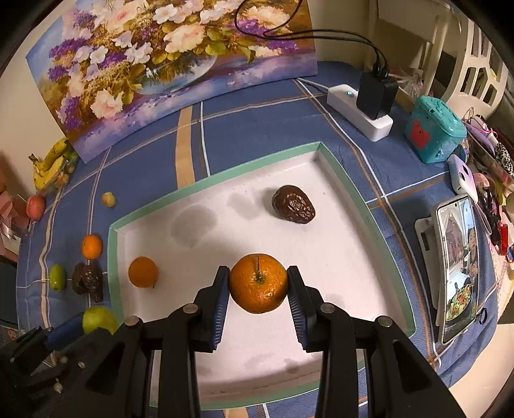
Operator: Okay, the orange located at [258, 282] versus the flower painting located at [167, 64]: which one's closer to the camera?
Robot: The orange.
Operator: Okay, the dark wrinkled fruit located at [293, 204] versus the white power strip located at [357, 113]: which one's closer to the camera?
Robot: The dark wrinkled fruit.
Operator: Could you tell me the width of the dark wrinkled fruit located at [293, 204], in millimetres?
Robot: 44 millimetres.
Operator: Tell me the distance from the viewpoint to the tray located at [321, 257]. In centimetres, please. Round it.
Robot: 18 centimetres.
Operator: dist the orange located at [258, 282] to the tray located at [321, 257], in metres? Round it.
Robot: 0.10 metres.
